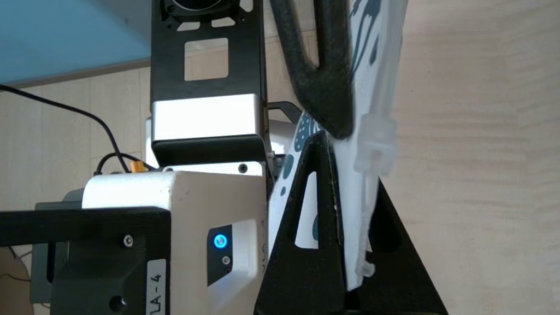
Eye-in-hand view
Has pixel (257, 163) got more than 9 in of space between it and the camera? Yes.
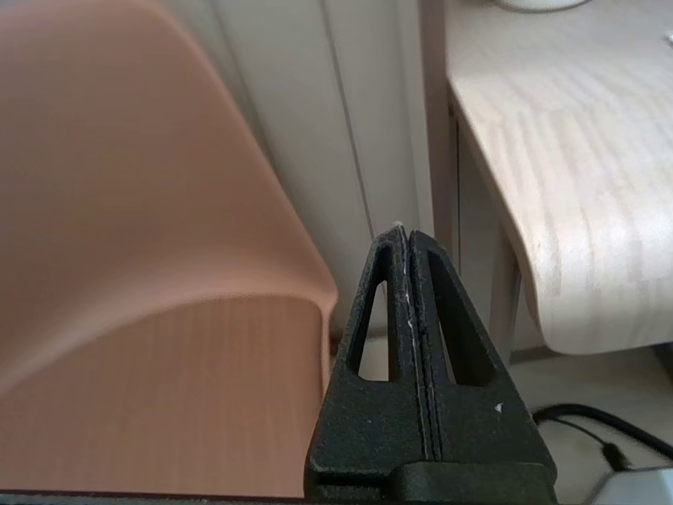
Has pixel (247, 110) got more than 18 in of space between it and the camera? Yes.
